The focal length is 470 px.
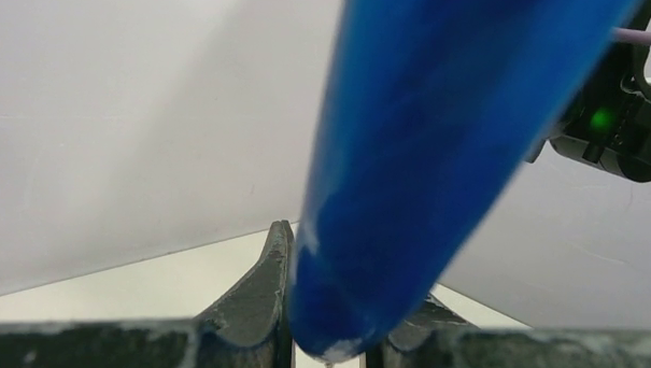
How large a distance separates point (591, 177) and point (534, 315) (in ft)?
0.911

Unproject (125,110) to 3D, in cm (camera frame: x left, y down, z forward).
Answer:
(30.5, -11.3, 71.4)

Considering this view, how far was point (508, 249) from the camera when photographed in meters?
0.868

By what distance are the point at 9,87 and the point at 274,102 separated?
0.460 m

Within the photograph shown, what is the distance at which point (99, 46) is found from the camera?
65.7cm

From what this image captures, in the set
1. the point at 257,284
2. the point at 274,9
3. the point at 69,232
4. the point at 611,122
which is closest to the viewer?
the point at 257,284

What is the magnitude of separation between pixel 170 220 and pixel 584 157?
703 mm

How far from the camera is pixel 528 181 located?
2.717ft

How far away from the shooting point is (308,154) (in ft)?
3.495

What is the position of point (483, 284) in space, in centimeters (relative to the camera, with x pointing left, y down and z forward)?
(-31.2, 19.8, 90.8)

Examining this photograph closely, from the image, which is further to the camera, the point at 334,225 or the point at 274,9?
the point at 274,9

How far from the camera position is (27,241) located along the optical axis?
0.666 metres

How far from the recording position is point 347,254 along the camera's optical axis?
0.205ft

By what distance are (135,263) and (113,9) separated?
391mm

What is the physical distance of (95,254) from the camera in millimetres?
749

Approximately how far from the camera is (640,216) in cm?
72.4

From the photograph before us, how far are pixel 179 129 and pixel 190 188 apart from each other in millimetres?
115

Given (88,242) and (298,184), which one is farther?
(298,184)

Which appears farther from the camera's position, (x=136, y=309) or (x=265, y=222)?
(x=265, y=222)

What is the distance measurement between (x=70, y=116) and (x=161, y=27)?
190mm

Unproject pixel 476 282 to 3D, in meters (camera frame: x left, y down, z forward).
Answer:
(-0.300, 0.196, 0.919)

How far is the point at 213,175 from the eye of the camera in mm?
881

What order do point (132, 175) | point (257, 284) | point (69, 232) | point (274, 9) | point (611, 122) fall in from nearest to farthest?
1. point (257, 284)
2. point (611, 122)
3. point (69, 232)
4. point (132, 175)
5. point (274, 9)
